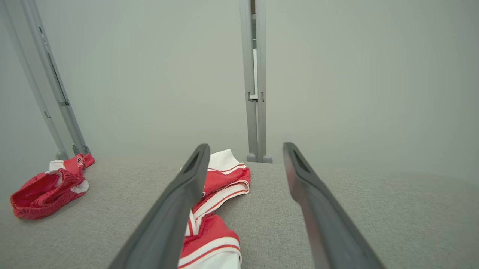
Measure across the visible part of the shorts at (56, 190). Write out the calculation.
True size ≈ 7.4 cm
Opposite edges: (45, 172), (65, 204)
Size in the image = sqrt((65 - 45)^2 + (204 - 172)^2) = 38 px
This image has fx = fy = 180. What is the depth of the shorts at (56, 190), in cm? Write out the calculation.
Distance from the camera = focal length * true size / size in the image = 180 * 7.4 / 38 = 35.1 cm
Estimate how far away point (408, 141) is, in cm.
62.0
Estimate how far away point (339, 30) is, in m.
0.564
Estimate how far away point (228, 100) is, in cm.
74.6
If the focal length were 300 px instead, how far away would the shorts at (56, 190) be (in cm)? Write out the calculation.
Distance from the camera = focal length * true size / size in the image = 300 * 7.4 / 38 = 58.4 cm
